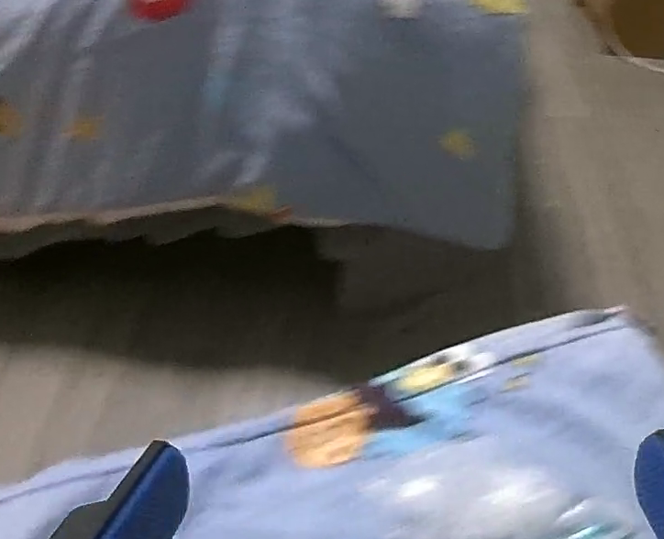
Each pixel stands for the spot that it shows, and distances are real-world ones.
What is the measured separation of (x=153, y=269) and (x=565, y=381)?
2.293 feet

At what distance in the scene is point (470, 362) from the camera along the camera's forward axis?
36.4 cm

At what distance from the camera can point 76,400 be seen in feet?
2.33

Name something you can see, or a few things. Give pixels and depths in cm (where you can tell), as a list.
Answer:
- crumpled clear wrapper (469,498)
- blue cartoon duvet (157,49): 52.8 cm
- blue cartoon cushion (505,397): 33.8 cm

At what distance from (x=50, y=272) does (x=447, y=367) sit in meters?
0.81

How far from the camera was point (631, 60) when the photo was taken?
1223 mm

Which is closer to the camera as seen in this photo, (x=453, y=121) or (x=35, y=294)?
(x=453, y=121)

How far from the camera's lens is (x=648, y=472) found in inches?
3.77

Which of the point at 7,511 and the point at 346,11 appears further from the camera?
the point at 346,11

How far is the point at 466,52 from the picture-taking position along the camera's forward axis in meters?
0.46

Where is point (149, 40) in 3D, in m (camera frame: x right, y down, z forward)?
(-0.192, -0.232, 0.526)

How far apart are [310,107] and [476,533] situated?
389 millimetres

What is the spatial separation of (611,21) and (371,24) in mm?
1050

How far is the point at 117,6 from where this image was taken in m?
0.52

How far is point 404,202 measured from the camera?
0.55 metres

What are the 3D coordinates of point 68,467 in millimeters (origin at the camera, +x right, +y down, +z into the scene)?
(-195, 139, 360)

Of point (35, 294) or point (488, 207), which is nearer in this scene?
point (488, 207)

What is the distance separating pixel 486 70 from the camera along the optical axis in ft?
1.52
